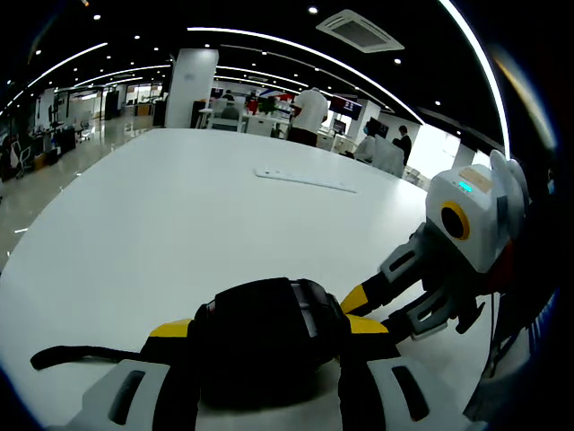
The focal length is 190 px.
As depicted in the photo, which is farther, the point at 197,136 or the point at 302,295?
the point at 197,136

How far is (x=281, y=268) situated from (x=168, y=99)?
5865 millimetres

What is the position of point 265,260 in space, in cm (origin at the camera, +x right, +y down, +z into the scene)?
(-1.4, 3.7, 21.5)

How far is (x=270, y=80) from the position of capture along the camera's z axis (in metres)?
5.279

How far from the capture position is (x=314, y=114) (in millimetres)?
2336

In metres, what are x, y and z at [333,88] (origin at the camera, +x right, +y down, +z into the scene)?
(2.053, -5.102, 5.384)

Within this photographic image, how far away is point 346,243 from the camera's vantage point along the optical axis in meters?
0.287

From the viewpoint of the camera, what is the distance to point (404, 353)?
140 mm

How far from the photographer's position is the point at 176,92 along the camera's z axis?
370.9cm

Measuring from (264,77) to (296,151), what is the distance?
665.3 cm

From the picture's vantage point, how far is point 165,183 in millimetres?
300

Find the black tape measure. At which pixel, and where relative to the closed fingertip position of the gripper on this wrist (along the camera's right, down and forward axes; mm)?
(265, 337), offset (-8, -15, -48)

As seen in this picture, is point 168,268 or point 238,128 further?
point 238,128

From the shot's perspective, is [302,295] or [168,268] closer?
[302,295]

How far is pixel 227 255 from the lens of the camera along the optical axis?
20.6 cm

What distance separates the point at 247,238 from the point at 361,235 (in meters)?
0.208

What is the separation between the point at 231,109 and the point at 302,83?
14.757 ft

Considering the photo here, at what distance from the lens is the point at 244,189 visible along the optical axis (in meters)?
0.348
